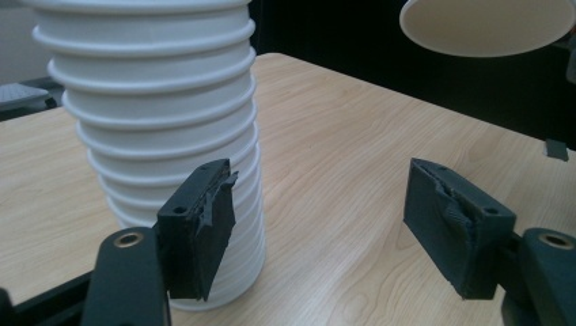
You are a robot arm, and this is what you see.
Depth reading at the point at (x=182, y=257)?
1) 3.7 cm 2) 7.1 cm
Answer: 2
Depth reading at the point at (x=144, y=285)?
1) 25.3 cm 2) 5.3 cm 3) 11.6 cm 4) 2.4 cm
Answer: 2
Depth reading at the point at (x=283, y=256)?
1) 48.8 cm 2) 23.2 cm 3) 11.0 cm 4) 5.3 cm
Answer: 2
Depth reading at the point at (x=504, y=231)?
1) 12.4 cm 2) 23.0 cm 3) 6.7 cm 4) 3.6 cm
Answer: 3
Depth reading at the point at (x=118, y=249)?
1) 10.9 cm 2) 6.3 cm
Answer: 2
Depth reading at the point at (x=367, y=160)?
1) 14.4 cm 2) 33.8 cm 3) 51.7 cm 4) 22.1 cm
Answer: 2
